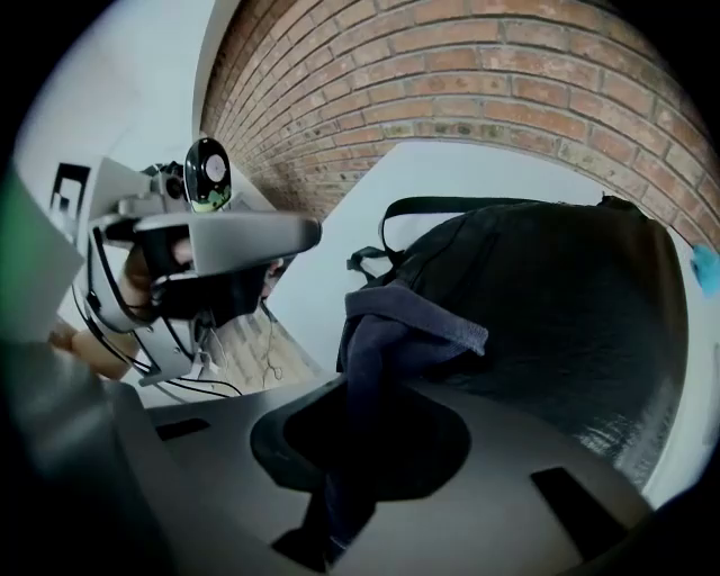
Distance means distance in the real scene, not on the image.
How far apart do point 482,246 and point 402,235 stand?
0.14 m

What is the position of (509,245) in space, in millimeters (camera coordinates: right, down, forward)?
(141, -42, 130)

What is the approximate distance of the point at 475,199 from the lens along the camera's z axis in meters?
0.23

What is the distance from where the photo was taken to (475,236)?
169 millimetres

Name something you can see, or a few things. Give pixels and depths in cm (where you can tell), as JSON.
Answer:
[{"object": "black backpack", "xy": [541, 303]}, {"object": "dark cloth", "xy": [394, 327], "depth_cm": 10.3}]

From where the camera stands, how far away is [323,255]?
1.069 feet

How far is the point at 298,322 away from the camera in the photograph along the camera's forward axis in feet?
0.92

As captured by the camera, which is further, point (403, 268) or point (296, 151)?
point (296, 151)

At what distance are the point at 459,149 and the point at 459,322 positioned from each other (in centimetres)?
46.8

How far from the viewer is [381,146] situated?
0.48m

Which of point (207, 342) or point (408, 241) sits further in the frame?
point (207, 342)

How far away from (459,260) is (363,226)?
0.20 meters

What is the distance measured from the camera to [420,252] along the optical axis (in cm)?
19.7

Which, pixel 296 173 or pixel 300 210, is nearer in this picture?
pixel 296 173

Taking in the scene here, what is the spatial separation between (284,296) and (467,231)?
33.0 centimetres

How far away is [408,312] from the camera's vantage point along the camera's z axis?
0.10 m

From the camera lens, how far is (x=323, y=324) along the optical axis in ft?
0.85

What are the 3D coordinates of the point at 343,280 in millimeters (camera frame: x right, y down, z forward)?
(-30, -15, 280)
